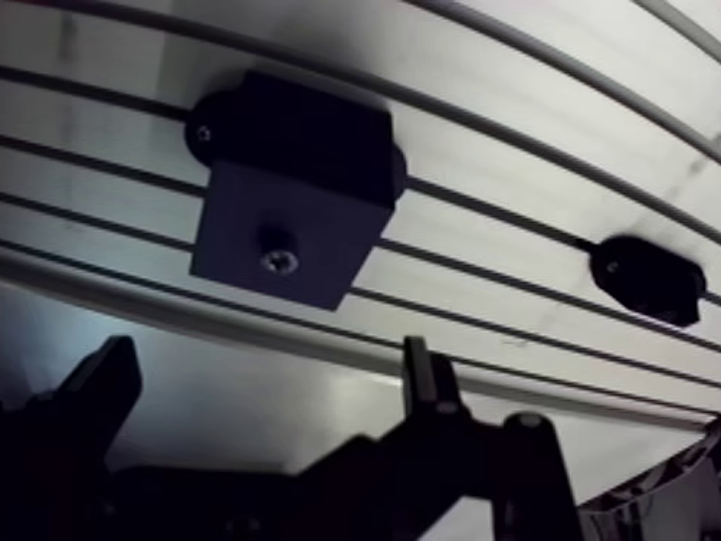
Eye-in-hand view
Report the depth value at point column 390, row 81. 25.0 centimetres
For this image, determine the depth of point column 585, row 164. 29.2 centimetres
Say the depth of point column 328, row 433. 52.5 centimetres
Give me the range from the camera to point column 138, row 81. 25.0 centimetres
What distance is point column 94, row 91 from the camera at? 25.7 centimetres
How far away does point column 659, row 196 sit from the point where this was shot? 29.4 centimetres
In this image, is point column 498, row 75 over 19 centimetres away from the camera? Yes
